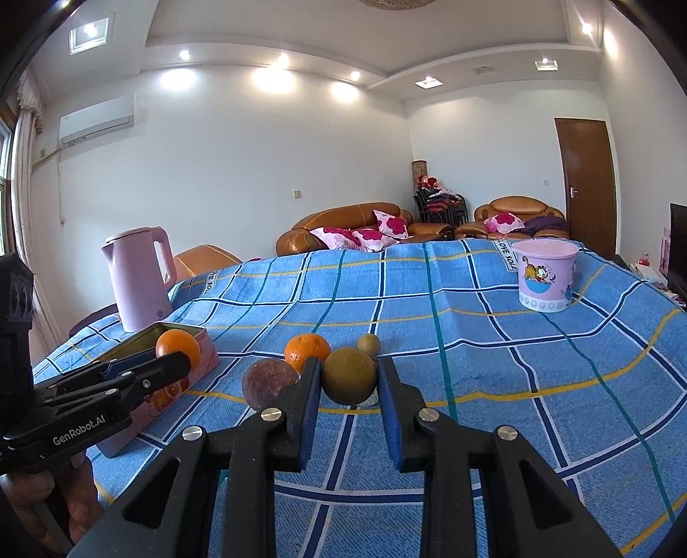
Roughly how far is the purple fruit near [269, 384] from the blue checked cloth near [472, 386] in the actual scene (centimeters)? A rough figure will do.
16 centimeters

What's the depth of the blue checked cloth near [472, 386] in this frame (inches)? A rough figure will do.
7 inches

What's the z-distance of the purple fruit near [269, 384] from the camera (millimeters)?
188 millimeters

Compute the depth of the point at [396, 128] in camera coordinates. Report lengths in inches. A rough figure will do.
147 inches

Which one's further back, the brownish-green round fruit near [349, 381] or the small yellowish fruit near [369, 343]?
the small yellowish fruit

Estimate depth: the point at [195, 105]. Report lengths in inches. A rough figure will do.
69 inches

